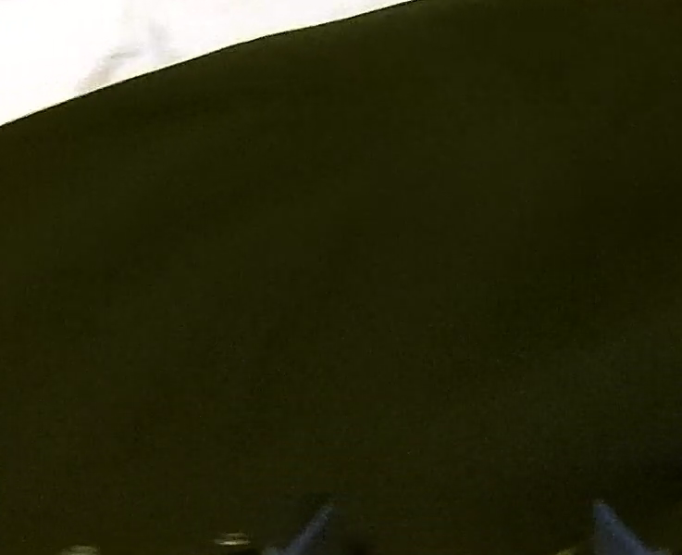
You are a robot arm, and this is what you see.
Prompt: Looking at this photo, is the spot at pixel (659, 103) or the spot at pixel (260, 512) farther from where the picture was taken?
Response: The spot at pixel (659, 103)

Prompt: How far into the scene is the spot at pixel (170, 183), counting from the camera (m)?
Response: 0.249 m

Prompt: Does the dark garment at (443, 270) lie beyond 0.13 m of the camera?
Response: Yes

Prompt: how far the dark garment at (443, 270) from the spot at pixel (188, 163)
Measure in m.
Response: 0.103 m

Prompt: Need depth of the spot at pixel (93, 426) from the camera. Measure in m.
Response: 0.219 m

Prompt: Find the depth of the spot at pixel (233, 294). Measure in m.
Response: 0.231 m

